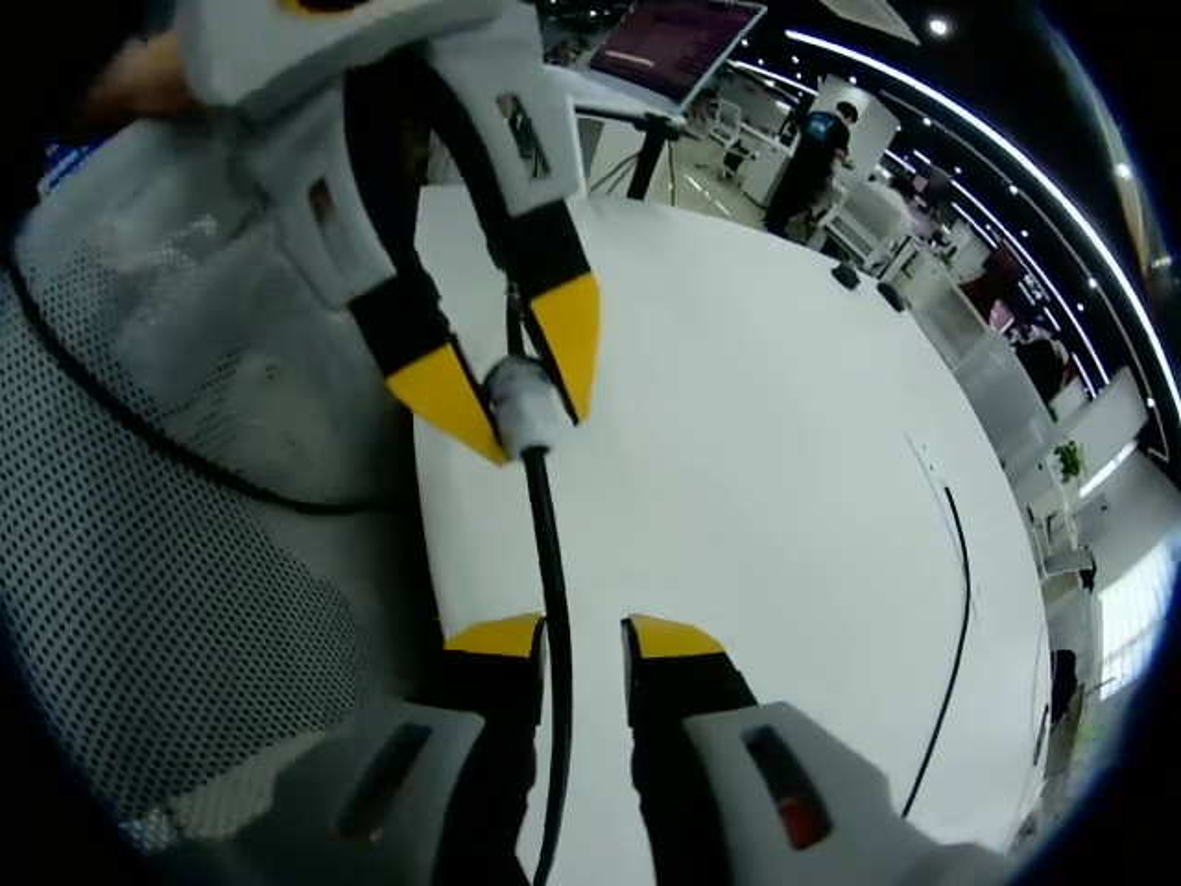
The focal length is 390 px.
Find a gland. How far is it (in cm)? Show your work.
Pixel: (521, 405)
Edge pixels: (494, 414), (557, 394)
Apparent size = sqrt((557 - 494)^2 + (414 - 394)^2) = 66 px
Actual size ≈ 2.0 cm
Depth = focal length * actual size / apparent size = 390 * 2.0 / 66 = 11.8 cm
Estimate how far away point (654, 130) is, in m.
0.386
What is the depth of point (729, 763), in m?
0.041
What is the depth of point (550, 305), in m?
0.102
